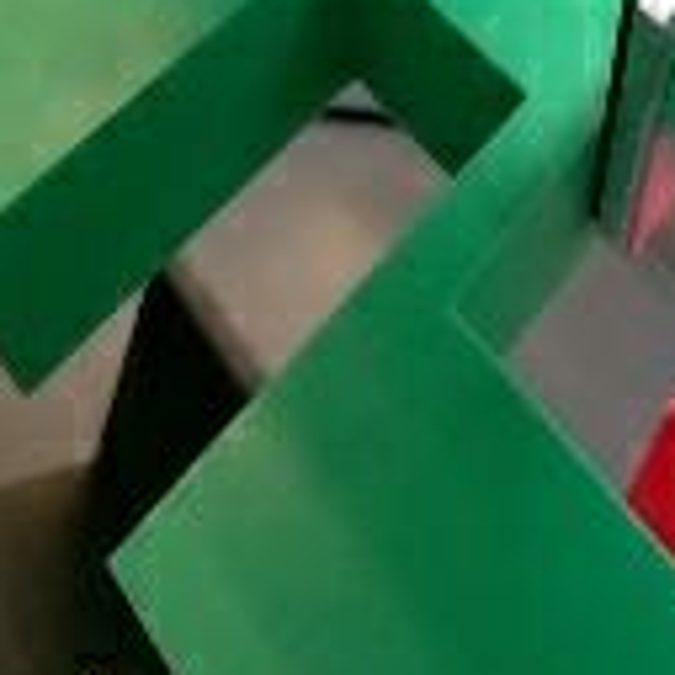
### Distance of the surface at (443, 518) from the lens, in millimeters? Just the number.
96

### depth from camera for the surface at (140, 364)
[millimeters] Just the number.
178

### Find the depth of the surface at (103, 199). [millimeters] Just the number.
132

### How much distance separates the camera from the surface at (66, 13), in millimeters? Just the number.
132

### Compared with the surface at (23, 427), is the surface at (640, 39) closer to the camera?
Yes

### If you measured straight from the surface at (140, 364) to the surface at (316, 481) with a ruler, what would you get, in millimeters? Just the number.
89

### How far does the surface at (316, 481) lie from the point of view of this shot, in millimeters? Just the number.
98

